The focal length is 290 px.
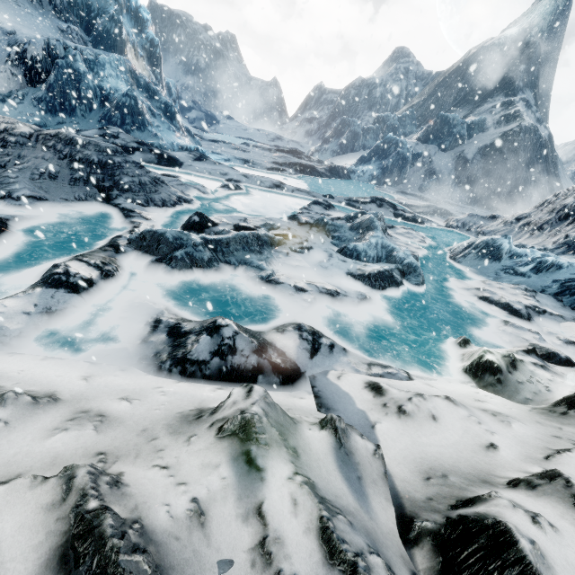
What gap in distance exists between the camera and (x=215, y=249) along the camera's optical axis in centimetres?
720

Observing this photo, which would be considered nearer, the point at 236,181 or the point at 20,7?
the point at 236,181

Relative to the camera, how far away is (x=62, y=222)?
24.5 ft

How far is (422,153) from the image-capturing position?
39.0m

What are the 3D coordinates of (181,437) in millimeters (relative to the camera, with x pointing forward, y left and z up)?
(2492, 923, -1305)

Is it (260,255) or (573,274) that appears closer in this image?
(260,255)

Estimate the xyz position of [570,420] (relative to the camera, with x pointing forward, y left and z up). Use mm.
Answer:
(3871, -3805, -1796)

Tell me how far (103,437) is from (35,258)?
5.49 metres

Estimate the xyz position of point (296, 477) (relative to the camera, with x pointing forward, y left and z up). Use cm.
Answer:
(214, -7, -142)

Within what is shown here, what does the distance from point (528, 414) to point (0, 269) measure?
922cm

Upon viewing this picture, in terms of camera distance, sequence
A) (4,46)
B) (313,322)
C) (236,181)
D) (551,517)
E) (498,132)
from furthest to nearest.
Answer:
1. (498,132)
2. (4,46)
3. (236,181)
4. (313,322)
5. (551,517)

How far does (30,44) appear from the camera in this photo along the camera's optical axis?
17719mm

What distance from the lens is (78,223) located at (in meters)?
7.68

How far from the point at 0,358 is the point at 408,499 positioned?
4.79 m

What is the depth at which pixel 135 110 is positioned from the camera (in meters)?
19.6

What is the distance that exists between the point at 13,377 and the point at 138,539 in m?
2.75

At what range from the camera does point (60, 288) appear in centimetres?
467

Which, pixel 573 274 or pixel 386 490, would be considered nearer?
pixel 386 490

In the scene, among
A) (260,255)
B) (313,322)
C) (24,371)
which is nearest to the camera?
(24,371)

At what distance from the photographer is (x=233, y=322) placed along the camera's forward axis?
13.9ft

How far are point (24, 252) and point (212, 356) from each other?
5260mm

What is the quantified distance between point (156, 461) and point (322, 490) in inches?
51.0

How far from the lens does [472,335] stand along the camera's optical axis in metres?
7.14
